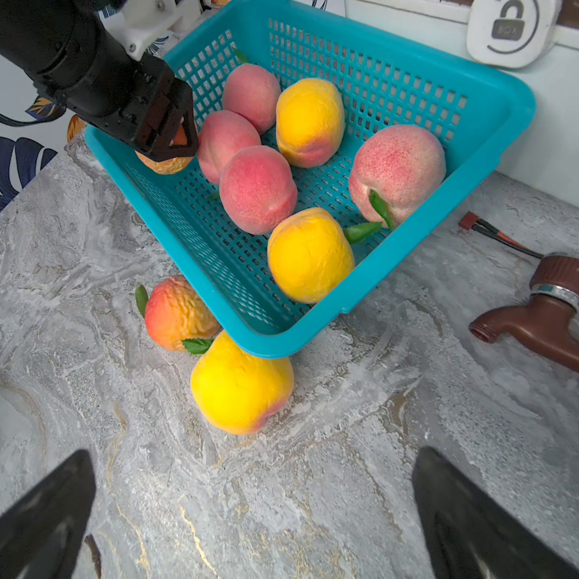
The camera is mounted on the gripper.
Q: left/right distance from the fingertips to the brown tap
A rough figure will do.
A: Right 22 cm
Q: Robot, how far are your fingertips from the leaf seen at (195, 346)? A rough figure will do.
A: 19 cm
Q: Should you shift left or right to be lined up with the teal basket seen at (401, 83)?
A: Right
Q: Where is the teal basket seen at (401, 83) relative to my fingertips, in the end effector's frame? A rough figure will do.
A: Right 13 cm, then up 11 cm, then forward 27 cm
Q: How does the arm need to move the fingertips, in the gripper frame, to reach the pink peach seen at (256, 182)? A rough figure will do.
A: Left 0 cm, then up 3 cm, then forward 24 cm
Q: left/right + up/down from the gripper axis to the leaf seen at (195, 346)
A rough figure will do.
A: Left 5 cm, then down 8 cm
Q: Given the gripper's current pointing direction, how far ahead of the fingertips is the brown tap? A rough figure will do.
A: 15 cm
